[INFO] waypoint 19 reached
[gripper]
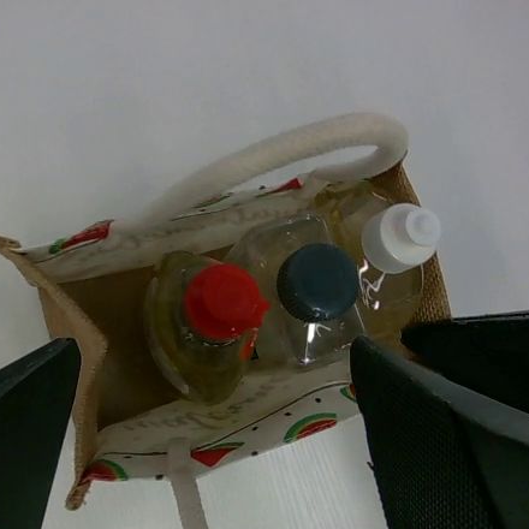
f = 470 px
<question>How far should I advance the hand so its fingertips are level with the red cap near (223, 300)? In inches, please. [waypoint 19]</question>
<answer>Roughly 1.1 in.</answer>
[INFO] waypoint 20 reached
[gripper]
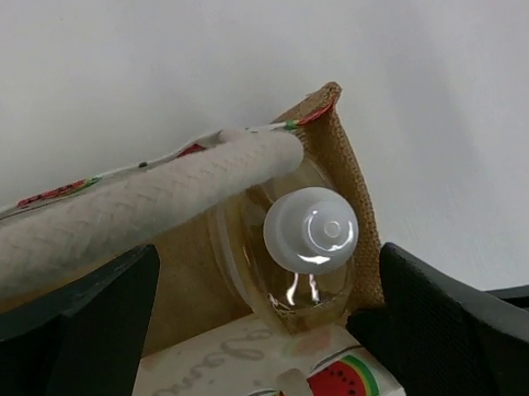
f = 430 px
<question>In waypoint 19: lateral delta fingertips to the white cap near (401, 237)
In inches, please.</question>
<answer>3.5 in to the right.</answer>
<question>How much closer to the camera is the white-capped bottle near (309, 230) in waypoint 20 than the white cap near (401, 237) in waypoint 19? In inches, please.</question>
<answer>3.2 in.</answer>
